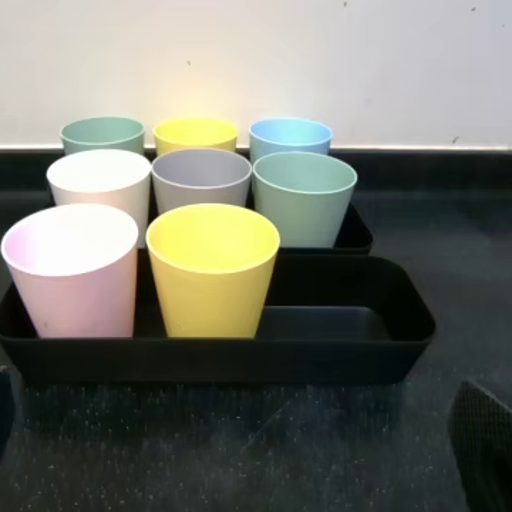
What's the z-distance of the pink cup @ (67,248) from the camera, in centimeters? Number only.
28.0
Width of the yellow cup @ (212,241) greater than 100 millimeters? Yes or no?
no
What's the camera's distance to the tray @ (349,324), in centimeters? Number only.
32.1
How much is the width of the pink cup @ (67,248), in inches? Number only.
2.5
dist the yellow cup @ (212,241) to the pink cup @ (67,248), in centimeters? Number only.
8.9
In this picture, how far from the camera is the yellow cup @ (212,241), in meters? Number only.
0.291
